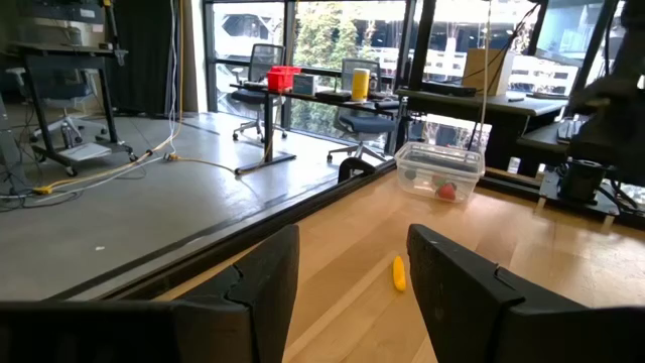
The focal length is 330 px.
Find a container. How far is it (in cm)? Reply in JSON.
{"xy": [439, 170], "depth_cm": 60.1}
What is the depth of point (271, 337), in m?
0.074
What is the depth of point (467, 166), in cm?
69.1
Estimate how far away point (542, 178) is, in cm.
75.9
